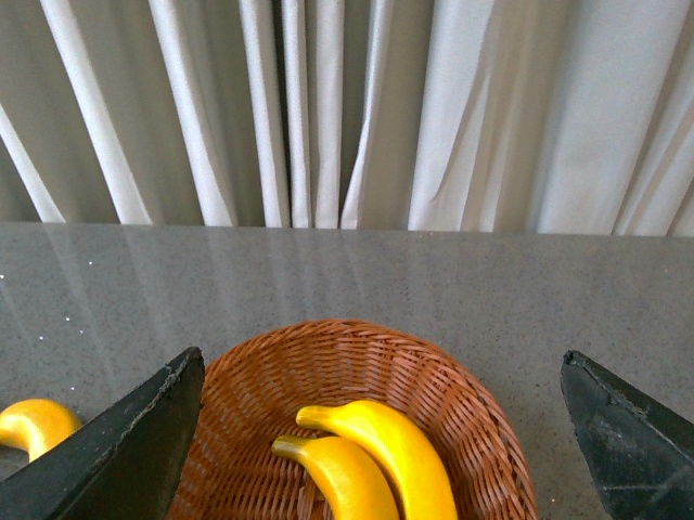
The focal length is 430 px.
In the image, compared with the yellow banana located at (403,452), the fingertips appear higher.
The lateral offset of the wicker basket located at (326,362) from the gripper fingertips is 2.6 centimeters left.
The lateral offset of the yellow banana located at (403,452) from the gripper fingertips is 2.8 centimeters right.
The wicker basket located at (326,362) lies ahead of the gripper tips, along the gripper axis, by 19.9 centimeters.
